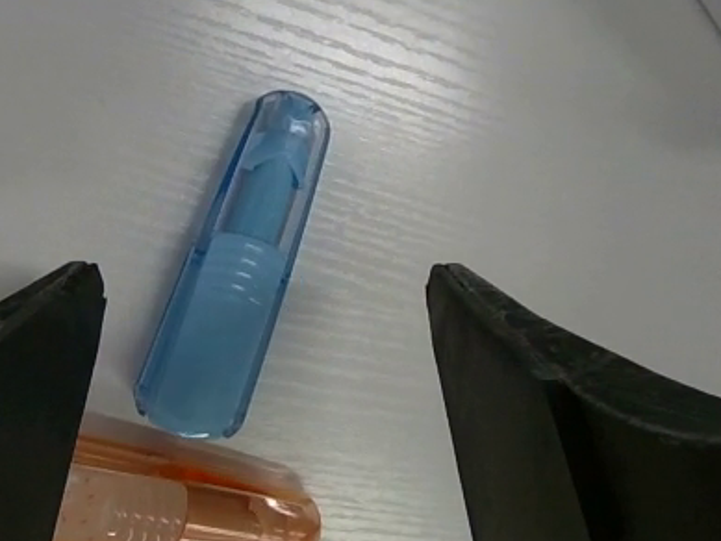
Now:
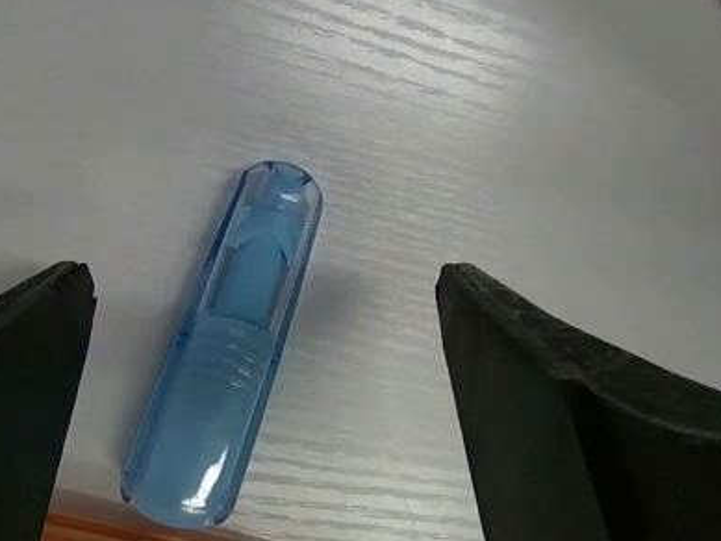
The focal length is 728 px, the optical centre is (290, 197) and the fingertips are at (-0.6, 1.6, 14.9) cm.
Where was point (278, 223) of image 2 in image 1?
[290, 146]
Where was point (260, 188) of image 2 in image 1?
[273, 114]
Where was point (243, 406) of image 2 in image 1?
[254, 324]
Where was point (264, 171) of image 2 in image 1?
[276, 99]
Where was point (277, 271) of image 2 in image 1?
[288, 192]
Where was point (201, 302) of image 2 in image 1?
[216, 221]
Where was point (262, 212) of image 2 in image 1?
[275, 137]
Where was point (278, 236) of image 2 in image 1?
[290, 158]
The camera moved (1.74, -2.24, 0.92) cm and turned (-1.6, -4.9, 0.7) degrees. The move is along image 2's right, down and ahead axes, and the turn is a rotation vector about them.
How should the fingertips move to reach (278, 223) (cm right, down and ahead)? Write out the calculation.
Match in image 1: (290, 146)
Lens distortion: small
With the camera's turn undone = (290, 146) rotated by (1.6, 4.9, -0.7) degrees = (352, 125)
Disparity in y = 125 - 223 = -98 px
Pixels from centre = 125 - 197 = -72 px
Depth = (focal length * move down - pixels from centre * move ahead) / disparity = (728 * (-2.24) - (-72) * 0.92) / (-98) = (-1630.72 - (-66.24)) / (-98) = -1564.48 / (-98) = 16.0 cm
Right of the camera = (x - centre x) * depth / focal length = (278 - 290) * 16.0 / 728 = -0.3 cm
Down from the camera = (y - centre y) * depth / focal length = (223 - 197) * 16.0 / 728 = 0.6 cm
From the fingertips = (right, down, depth) - fingertips = (-0.3, 0.6, 16.0) - (-0.6, 1.6, 14.9) = (0.3, -1.0, 1.1) cm
Would the fingertips close on that exact spot? maybe
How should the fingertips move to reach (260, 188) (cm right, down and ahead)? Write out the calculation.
Match in image 1: (273, 114)
Lens distortion: small
With the camera's turn undone = (273, 114) rotated by (1.6, 4.9, -0.7) degrees = (334, 93)
Disparity in y = 93 - 188 = -95 px
Pixels from centre = 93 - 197 = -104 px
Depth = (focal length * move down - pixels from centre * move ahead) / disparity = (728 * (-2.24) - (-104) * 0.92) / (-95) = (-1630.72 - (-95.68)) / (-95) = -1535.04 / (-95) = 16.2 cm
Right of the camera = (x - centre x) * depth / focal length = (260 - 290) * 16.2 / 728 = -0.7 cm
Down from the camera = (y - centre y) * depth / focal length = (188 - 197) * 16.2 / 728 = -0.2 cm
From the fingertips = (right, down, depth) - fingertips = (-0.7, -0.2, 16.2) - (-0.6, 1.6, 14.9) = (-0.1, -1.8, 1.3) cm
Would the fingertips close on that exact spot? no
